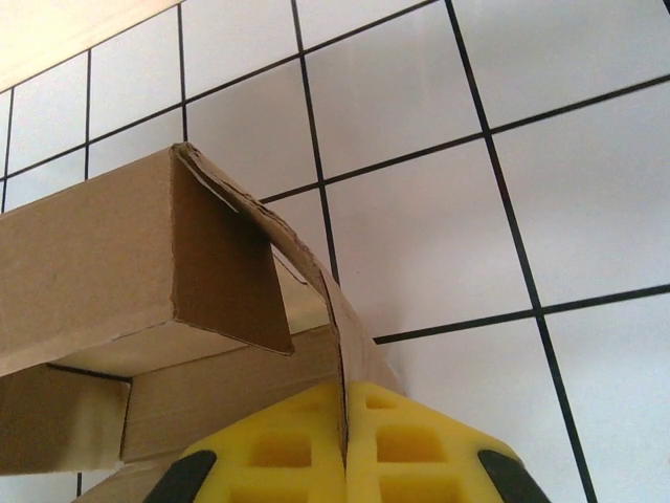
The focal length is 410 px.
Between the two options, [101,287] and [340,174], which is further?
[340,174]

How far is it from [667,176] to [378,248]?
0.143 m

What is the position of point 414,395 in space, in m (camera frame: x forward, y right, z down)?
(0.212, 0.041, 0.072)

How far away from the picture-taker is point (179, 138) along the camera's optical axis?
1.011 ft

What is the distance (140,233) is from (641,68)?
246mm

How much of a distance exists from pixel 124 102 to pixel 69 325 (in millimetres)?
310

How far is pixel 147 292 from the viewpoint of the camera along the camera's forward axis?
8.7 centimetres

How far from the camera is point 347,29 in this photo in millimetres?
276

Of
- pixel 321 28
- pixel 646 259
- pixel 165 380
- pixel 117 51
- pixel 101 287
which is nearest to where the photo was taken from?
pixel 101 287

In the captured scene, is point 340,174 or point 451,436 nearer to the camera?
point 451,436

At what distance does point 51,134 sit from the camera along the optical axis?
1.195 ft

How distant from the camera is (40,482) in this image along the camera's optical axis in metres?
0.283

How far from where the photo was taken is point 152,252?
9.1cm

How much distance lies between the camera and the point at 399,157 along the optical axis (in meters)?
0.243

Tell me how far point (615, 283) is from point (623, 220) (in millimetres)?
31

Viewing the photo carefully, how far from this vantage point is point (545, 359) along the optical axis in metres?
0.195

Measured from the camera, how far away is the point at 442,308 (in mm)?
216

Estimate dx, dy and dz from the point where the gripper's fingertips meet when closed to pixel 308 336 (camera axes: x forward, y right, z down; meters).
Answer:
(0.130, -0.016, 0.009)

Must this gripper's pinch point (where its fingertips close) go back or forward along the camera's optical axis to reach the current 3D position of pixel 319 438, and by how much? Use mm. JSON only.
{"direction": "back", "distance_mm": 25}

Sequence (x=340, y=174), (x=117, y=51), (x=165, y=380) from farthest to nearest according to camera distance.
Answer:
(x=117, y=51), (x=340, y=174), (x=165, y=380)

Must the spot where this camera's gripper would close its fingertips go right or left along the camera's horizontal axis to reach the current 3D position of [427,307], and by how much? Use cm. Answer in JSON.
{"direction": "right", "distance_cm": 4.7}

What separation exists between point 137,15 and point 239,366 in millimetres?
314

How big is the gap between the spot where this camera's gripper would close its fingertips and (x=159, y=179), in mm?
69

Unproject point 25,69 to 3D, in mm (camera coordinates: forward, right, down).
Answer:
(385, -290, -175)

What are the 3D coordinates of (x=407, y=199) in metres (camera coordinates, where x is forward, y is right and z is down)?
(0.236, 0.042, -0.032)

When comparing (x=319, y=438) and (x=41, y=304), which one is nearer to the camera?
(x=319, y=438)

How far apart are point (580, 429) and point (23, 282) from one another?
0.216 meters
